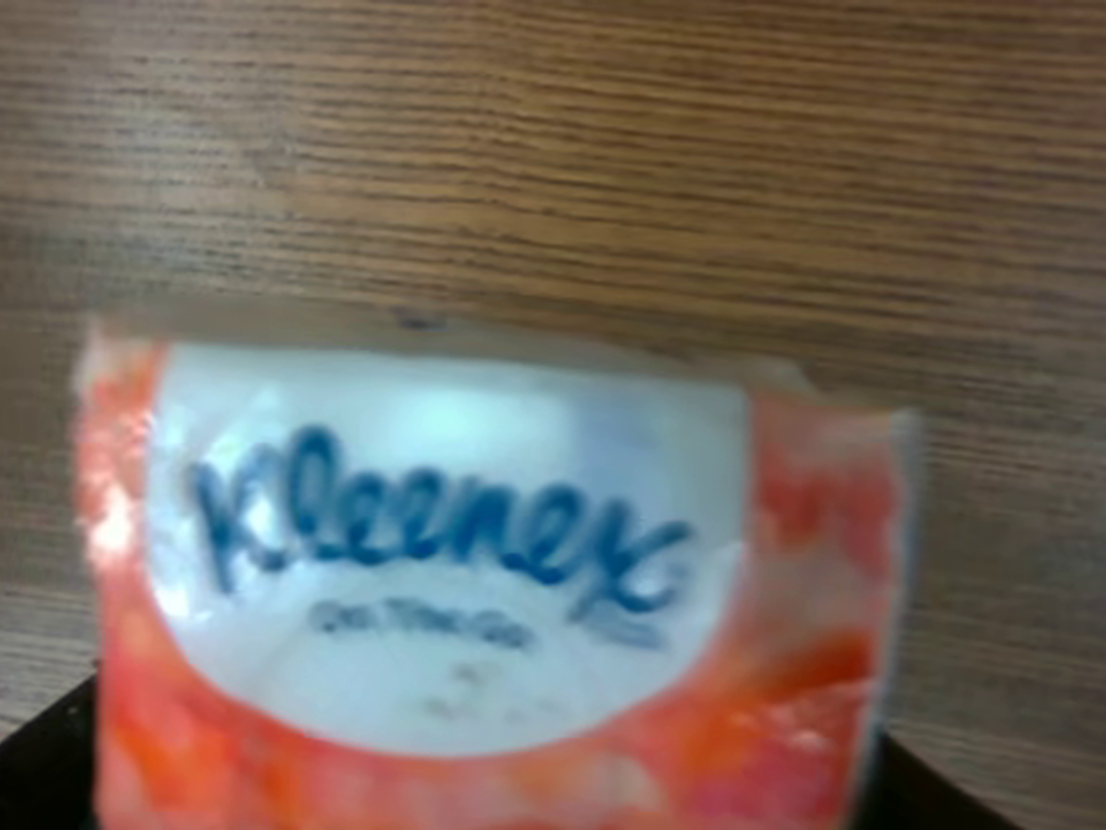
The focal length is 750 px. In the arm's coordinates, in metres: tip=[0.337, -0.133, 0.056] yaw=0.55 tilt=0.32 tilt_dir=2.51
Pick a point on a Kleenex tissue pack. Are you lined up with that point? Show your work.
Kleenex tissue pack: at (471, 575)
Where the gripper would land: (483, 524)
Offset right in the picture ≈ 0.006 m
Offset up in the picture ≈ 0.028 m (measured parallel to the ground, though from here the point appears below the landing spot)
Picture right, in the arm's axes = (cos(yaw), sin(yaw)) = (cos(0.55), sin(0.55)) = (0.853, 0.523)
Picture up, in the arm's axes = (-sin(yaw), cos(yaw)) = (-0.523, 0.853)
Move = offset right · picture right + offset up · picture up = 0.006 · (0.853, 0.523) + 0.028 · (-0.523, 0.853) = (-0.010, 0.027) m
New position = tip + move = (0.337, -0.133) + (-0.010, 0.027) = (0.327, -0.106) m
Length of the move = √((-0.010)² + 0.027²) = 0.029 m
Lined up (within 0.02 m)? 0.029 ≥ 0.02, so no
